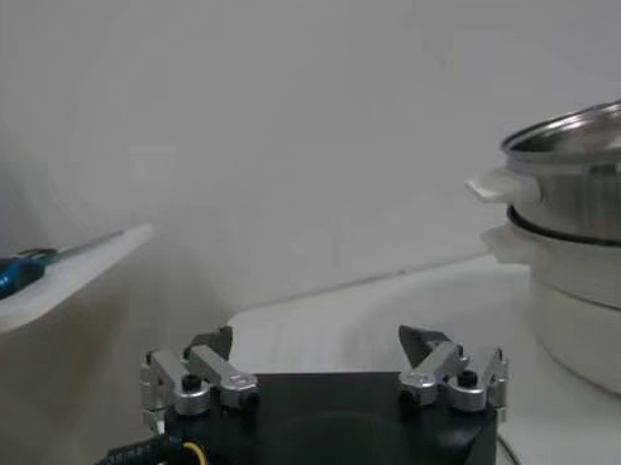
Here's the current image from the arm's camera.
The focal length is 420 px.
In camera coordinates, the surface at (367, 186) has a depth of 0.706 meters.
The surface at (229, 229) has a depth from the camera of 0.736 meters.
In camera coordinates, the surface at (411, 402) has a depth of 0.156 meters.
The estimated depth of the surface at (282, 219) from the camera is 0.727 meters.
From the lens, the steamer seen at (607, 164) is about 0.292 meters away.
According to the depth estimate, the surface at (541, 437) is 0.342 meters from the camera.
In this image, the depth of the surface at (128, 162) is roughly 0.710 meters.
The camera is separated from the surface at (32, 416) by 0.870 meters.
